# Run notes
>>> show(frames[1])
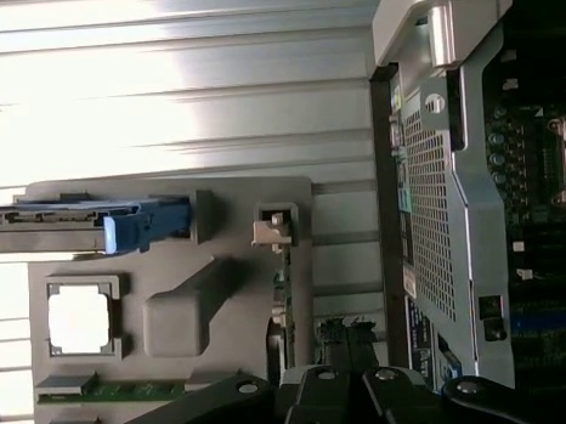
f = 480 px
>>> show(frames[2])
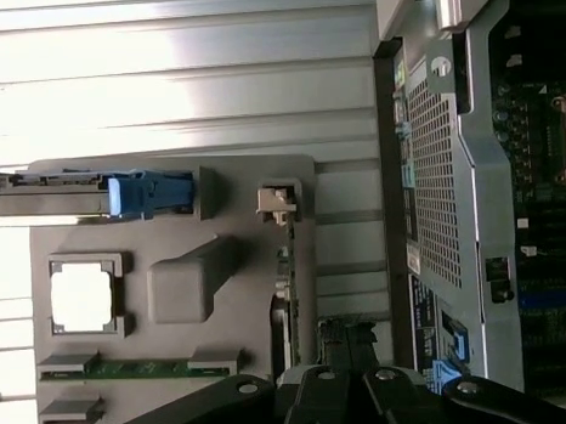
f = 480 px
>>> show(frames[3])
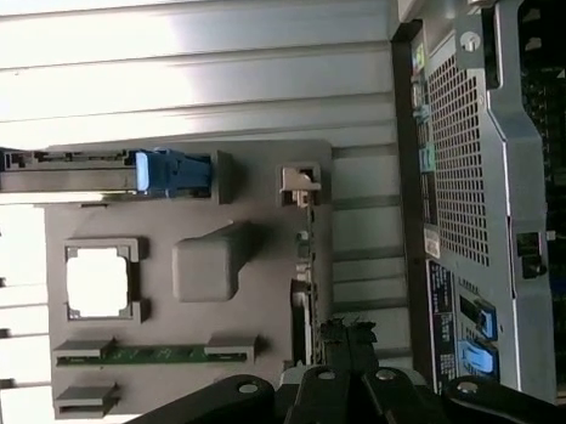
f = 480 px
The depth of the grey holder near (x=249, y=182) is 37 cm.
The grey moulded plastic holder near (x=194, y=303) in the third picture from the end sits 23 cm from the camera.
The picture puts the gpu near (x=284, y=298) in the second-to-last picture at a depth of 29 cm.
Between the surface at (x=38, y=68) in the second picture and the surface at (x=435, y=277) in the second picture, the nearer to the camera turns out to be the surface at (x=435, y=277) in the second picture.
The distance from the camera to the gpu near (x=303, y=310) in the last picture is 30 cm.
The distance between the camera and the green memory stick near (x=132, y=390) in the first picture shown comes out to 37 cm.
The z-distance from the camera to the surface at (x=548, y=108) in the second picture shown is 34 cm.
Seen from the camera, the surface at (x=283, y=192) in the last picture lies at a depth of 32 cm.
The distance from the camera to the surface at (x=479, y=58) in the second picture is 21 cm.
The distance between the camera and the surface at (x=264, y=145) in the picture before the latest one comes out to 37 cm.
